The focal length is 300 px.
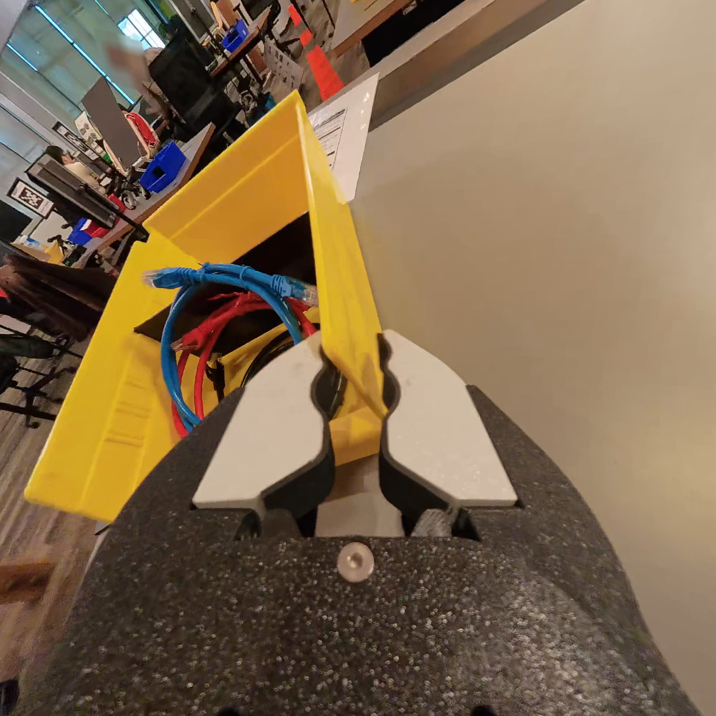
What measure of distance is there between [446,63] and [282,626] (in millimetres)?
517

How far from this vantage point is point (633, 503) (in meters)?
0.123

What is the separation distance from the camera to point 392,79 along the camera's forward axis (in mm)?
417

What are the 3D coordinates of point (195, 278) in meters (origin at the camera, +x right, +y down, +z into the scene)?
(-0.111, -0.054, 0.206)

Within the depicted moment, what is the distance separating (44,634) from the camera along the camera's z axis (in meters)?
1.602

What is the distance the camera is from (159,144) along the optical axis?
10.677 feet

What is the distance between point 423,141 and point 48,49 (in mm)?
8294

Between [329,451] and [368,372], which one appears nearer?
[329,451]

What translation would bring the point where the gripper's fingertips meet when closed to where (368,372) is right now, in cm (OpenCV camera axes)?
(0.5, 1.7, -0.4)

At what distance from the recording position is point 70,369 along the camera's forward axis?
328.2cm

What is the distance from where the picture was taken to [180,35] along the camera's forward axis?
2.496 metres

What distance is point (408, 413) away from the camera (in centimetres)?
8.4

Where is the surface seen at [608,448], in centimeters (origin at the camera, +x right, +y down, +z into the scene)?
(11.2, 4.1, 13.4)

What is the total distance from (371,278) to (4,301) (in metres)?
3.558

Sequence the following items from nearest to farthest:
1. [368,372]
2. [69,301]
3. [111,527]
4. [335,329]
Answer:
[111,527]
[335,329]
[368,372]
[69,301]

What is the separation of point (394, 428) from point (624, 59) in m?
0.343

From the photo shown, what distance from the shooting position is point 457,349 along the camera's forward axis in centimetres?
19.2

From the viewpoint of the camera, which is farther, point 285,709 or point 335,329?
point 335,329

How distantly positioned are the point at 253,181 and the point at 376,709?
1.192ft

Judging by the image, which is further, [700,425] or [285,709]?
[700,425]

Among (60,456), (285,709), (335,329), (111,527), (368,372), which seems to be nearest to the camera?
(285,709)

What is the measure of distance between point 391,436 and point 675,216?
0.207 m

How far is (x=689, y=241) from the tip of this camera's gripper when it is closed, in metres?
0.178

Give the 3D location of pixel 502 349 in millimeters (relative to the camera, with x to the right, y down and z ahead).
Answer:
(85, -5, 178)

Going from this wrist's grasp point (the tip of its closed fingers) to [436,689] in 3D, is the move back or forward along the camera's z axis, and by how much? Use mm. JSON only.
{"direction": "back", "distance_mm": 106}

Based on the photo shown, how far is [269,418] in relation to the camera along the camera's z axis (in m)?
0.082

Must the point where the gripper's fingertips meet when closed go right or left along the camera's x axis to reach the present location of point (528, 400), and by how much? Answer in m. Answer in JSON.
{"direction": "right", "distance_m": 0.091}
